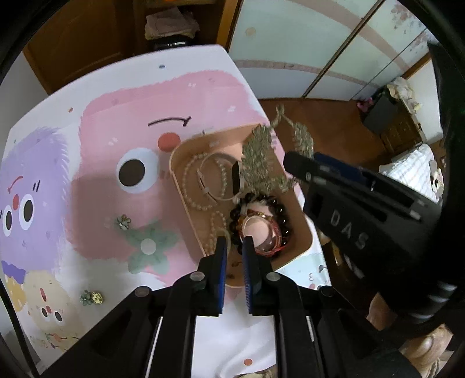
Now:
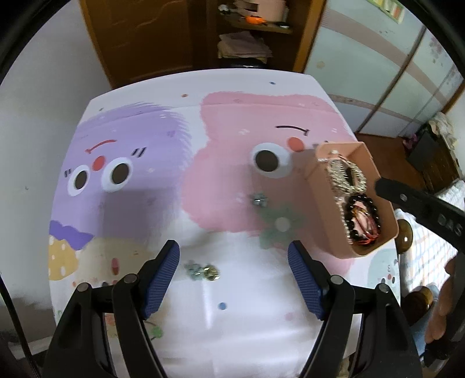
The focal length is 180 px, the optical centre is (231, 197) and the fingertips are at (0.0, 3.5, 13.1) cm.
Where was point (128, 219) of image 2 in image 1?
[39, 253]
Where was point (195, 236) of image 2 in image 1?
[80, 265]
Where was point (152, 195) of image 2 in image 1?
[48, 229]
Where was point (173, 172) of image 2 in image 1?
[58, 203]
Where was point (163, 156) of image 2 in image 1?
[51, 187]
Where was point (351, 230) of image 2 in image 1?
[237, 245]
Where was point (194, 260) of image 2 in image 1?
[84, 287]
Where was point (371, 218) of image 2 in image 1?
[275, 222]
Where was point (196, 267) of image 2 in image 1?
[85, 293]
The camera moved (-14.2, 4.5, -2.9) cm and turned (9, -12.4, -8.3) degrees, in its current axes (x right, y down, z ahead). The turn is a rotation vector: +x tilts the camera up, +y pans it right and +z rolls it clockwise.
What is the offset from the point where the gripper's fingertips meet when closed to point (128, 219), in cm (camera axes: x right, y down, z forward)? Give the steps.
In image 1: (39, 253)
Lens distortion: too large to triangulate
Depth by eye ≈ 23.4 cm
Right of the camera ≈ -15.3 cm
Down from the camera ≈ 3.2 cm
From the fingertips = (right, down, depth) - fingertips = (-15.3, 3.2, 23.4) - (0.0, 3.5, 13.1) = (-15.3, -0.3, 10.3) cm
Would closing now pinch that exact spot? no
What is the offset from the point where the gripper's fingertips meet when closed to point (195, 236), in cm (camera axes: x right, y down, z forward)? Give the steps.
In image 1: (80, 265)
Lens distortion: too large to triangulate
Depth by eye ≈ 23.1 cm
Right of the camera ≈ -4.8 cm
Down from the camera ≈ 5.2 cm
From the fingertips = (right, down, depth) - fingertips = (-4.8, 5.2, 23.1) - (0.0, 3.5, 13.1) = (-4.8, 1.7, 10.0) cm
Would closing now pinch that exact spot? no
